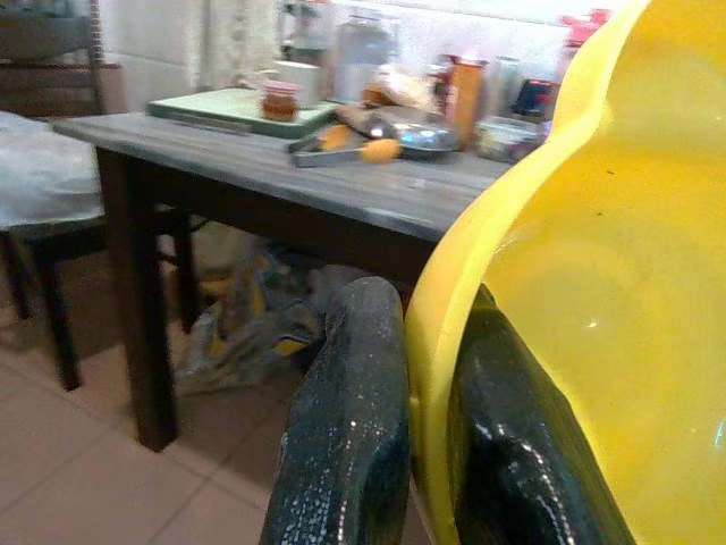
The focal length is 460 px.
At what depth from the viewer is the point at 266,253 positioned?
3.762ft

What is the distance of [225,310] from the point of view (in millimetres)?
1205

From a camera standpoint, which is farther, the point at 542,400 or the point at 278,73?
the point at 278,73

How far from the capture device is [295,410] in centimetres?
6.0

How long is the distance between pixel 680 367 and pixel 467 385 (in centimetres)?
11.3

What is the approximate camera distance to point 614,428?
0.137 m

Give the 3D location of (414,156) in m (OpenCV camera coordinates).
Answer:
(0.088, -0.187, 0.787)

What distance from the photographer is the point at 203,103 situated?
2.843 ft

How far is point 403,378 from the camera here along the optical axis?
0.203ft

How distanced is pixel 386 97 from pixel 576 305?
819mm

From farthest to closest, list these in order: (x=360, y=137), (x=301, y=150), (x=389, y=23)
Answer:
(x=389, y=23) → (x=360, y=137) → (x=301, y=150)

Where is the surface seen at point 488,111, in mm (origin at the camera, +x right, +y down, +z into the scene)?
(289, -353, 1059)

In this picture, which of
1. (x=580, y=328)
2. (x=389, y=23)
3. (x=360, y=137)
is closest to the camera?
(x=580, y=328)

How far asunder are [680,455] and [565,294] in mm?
59

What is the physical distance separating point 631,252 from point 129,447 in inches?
44.90

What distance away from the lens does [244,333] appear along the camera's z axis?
1.103 metres

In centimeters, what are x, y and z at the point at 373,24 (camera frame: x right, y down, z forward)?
(2.6, -57.3, 109.6)

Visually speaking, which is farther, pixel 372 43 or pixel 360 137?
pixel 372 43

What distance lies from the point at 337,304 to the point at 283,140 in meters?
0.747

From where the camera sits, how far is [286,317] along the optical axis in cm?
113.5

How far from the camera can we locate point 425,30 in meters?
1.086

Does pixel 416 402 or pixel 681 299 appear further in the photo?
pixel 681 299

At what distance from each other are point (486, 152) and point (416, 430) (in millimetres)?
857
